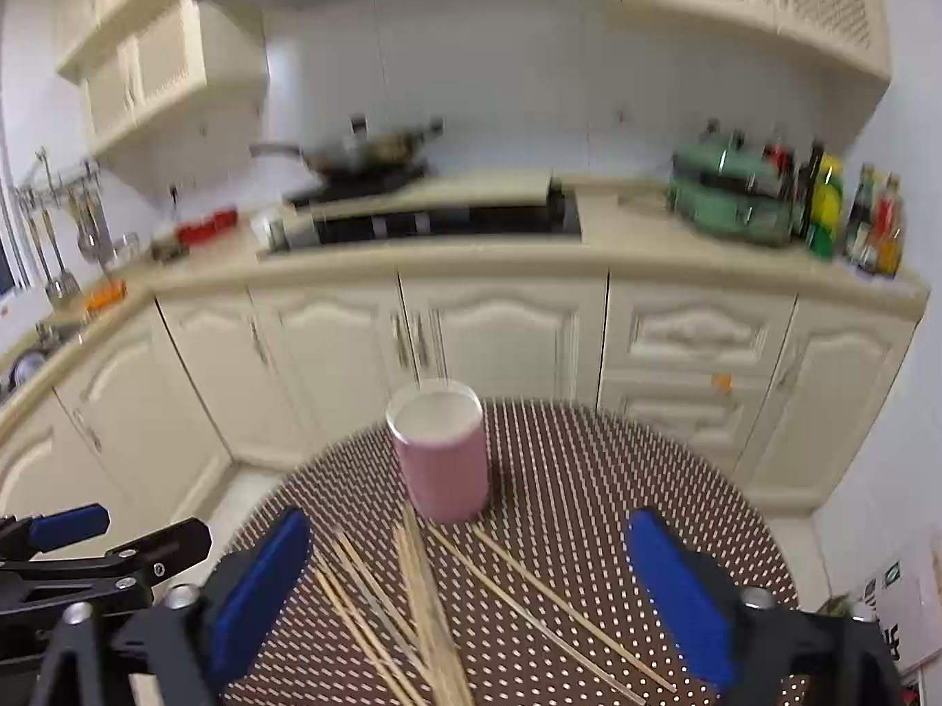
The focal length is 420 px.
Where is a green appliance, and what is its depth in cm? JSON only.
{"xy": [723, 186], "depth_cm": 66.0}
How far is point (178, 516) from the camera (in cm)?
106.8
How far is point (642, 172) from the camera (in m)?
1.025
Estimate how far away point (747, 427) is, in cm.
83.9
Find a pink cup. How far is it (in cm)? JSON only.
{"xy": [436, 419], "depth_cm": 38.9}
